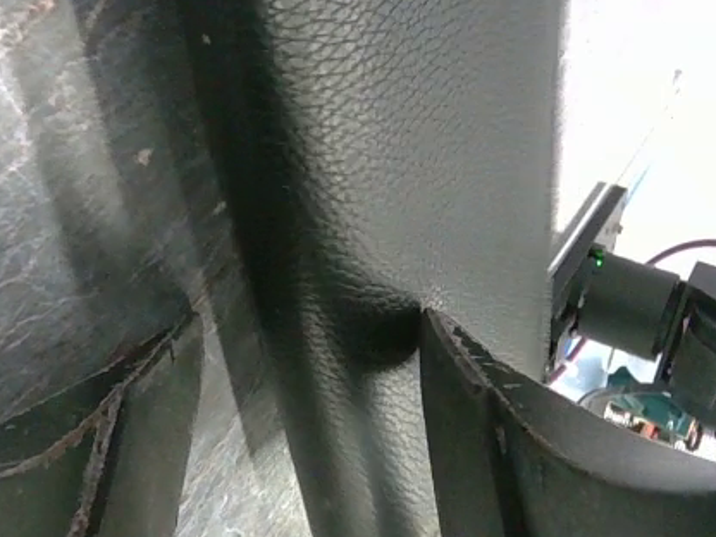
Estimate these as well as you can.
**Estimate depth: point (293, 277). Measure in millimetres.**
I'd estimate 130 millimetres.

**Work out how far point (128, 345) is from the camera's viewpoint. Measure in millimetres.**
Somewhere near 135 millimetres.

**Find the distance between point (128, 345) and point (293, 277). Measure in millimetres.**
roughly 37 millimetres

